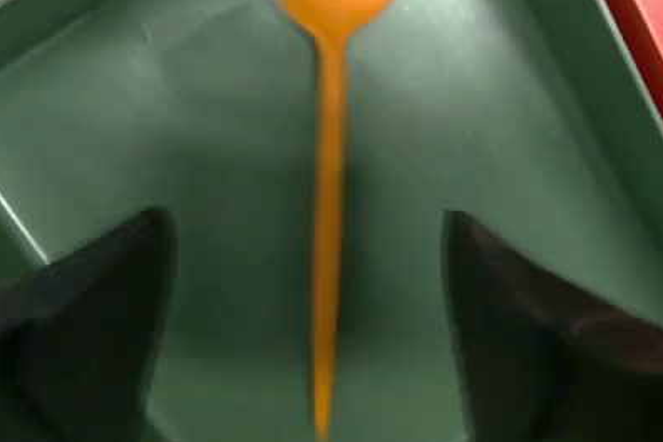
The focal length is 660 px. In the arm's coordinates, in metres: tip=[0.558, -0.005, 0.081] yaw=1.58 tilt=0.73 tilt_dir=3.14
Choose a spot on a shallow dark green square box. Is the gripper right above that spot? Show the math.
Shallow dark green square box: at (526, 144)
Going straight down, the gripper lands at: (311, 174)
Error right in the picture ≈ 0.067 m
Error up in the picture ≈ 0.009 m
Picture right, in the arm's axes = (cos(yaw), sin(yaw)) = (cos(1.58), sin(1.58)) = (-0.009, 1.000)
Picture up, in the arm's axes = (-sin(yaw), cos(yaw)) = (-1.000, -0.009)
Move = error right × picture right + error up × picture up = 0.067 × (-0.009, 1.000) + 0.009 × (-1.000, -0.009) = (-0.010, 0.067) m
New position = tip + move = (0.558, -0.005) + (-0.010, 0.067) = (0.548, 0.062) m
Distance to move = √((-0.010)² + 0.067²) = 0.068 m
Lined up (within 0.02 m)? 0.068 ≥ 0.02, so no
